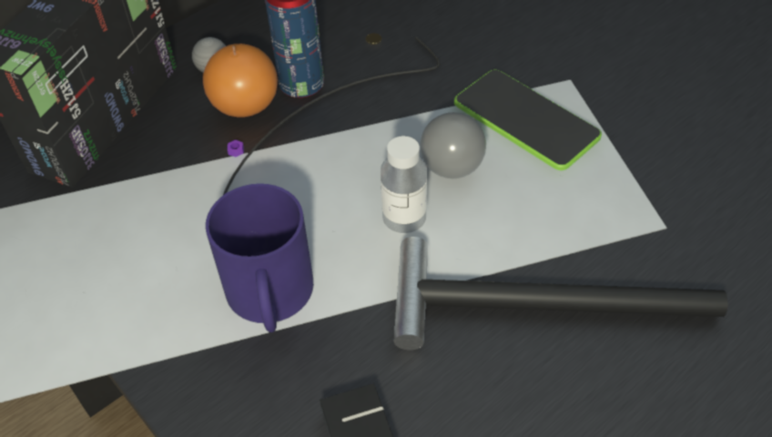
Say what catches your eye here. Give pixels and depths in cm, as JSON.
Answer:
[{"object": "ball", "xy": [452, 145], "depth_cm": 86.2}, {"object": "bottle", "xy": [403, 186], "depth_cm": 81.5}]

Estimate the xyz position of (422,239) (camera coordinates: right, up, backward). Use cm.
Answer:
(3.6, -2.1, -83.3)

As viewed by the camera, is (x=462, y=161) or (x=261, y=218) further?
(x=462, y=161)

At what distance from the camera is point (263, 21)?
1.095 meters

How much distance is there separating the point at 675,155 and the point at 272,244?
1.444 feet

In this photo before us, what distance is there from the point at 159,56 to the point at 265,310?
41.2 centimetres

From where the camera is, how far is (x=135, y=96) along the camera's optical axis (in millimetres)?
978

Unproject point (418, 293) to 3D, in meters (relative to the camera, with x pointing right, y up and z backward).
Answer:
(0.030, -0.069, -0.792)

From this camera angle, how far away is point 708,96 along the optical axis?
985mm

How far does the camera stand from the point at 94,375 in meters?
0.775

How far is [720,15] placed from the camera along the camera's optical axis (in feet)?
3.536

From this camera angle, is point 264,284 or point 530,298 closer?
point 264,284

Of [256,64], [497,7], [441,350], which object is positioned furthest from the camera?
[497,7]

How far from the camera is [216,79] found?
0.932 m

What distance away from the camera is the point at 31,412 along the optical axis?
67.50 inches

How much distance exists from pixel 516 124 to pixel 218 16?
16.49 inches

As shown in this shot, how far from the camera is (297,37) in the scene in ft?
3.052

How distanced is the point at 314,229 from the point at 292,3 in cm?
23.9
